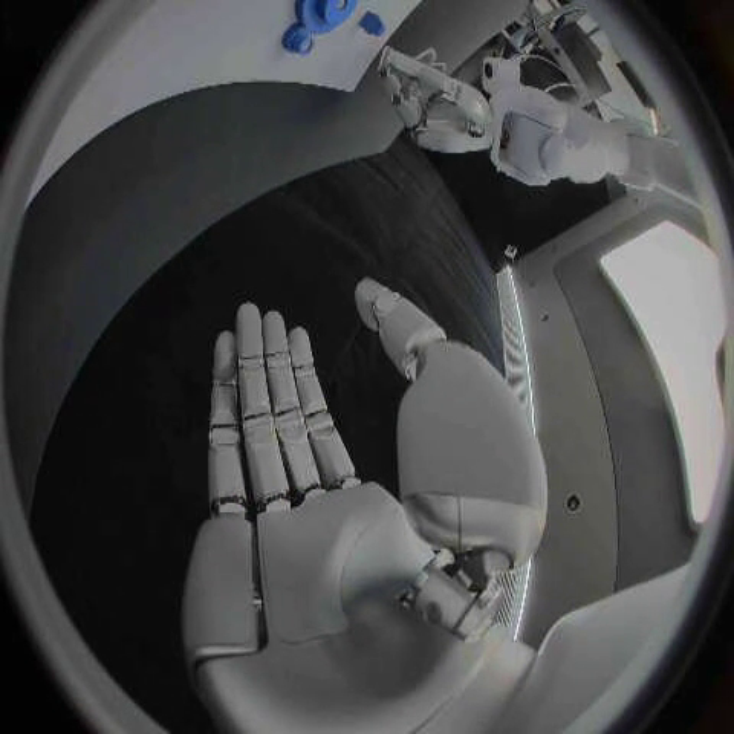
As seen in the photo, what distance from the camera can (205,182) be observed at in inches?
5.68

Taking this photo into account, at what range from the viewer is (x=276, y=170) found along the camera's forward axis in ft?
0.786

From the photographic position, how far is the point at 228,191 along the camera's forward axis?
0.615ft

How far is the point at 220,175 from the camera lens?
156mm

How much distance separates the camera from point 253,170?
19.7 centimetres

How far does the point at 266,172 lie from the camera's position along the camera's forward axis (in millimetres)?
224

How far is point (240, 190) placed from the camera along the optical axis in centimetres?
20.6

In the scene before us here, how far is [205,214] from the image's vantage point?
0.179 metres
